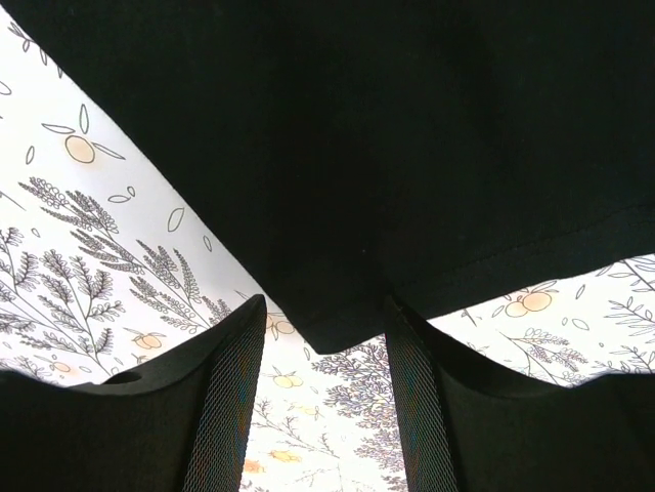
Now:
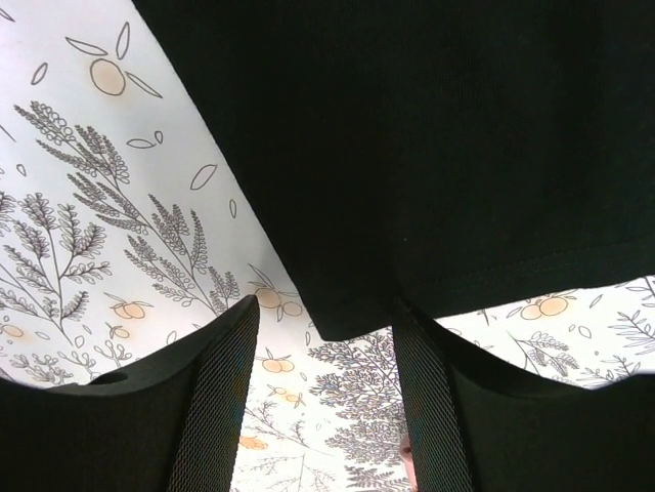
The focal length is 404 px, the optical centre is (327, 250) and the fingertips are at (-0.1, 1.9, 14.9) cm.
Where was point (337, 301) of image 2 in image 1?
[319, 316]
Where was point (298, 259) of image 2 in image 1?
[275, 281]
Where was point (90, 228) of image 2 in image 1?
[98, 273]
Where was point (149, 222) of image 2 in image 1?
[143, 263]
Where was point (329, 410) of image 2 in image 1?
[348, 421]
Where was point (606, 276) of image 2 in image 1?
[577, 264]
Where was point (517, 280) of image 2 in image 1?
[486, 278]
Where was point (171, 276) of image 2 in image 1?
[173, 308]
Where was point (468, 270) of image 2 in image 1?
[434, 274]
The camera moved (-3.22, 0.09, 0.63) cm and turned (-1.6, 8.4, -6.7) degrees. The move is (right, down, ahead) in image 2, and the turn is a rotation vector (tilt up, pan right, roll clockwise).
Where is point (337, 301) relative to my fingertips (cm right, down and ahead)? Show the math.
In image 1: (319, 316)
Lens distortion: small
Without the rotation = (319, 316) rotated by (1.6, -8.4, 6.7) degrees = (252, 300)
Parallax in x = 252 - 337 = -85 px
Pixels from centre = 252 - 327 = -75 px
Depth = (focal length · move right - pixels from centre · move ahead) / parallax = (404 · (-3.22) - (-75) · 0.63) / (-85) = (-1300.88 - (-47.25)) / (-85) = -1253.63 / (-85) = 14.7 cm
Right of the camera = (x - centre x) · depth / focal length = (337 - 327) · 14.7 / 404 = 0.4 cm
Down from the camera = (y - centre y) · depth / focal length = (301 - 250) · 14.7 / 404 = 1.9 cm
Offset = (right, down, depth) - fingertips = (0.4, 1.9, 14.7) - (-0.1, 1.9, 14.9) = (0.5, 0.0, -0.2) cm
Would the fingertips close on that exact spot? yes
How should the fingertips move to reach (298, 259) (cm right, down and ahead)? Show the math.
In image 1: (275, 281)
Lens distortion: small
Without the rotation = (275, 281) rotated by (1.6, -8.4, 6.7) degrees = (211, 260)
Parallax in x = 211 - 298 = -87 px
Pixels from centre = 211 - 327 = -116 px
Depth = (focal length · move right - pixels from centre · move ahead) / parallax = (404 · (-3.22) - (-116) · 0.63) / (-87) = (-1300.88 - (-73.08)) / (-87) = -1227.8 / (-87) = 14.1 cm
Right of the camera = (x - centre x) · depth / focal length = (298 - 327) · 14.1 / 404 = -1.0 cm
Down from the camera = (y - centre y) · depth / focal length = (259 - 250) · 14.1 / 404 = 0.3 cm
Offset = (right, down, depth) - fingertips = (-1.0, 0.3, 14.1) - (-0.1, 1.9, 14.9) = (-0.9, -1.6, -0.8) cm
Would the fingertips close on that exact spot? maybe
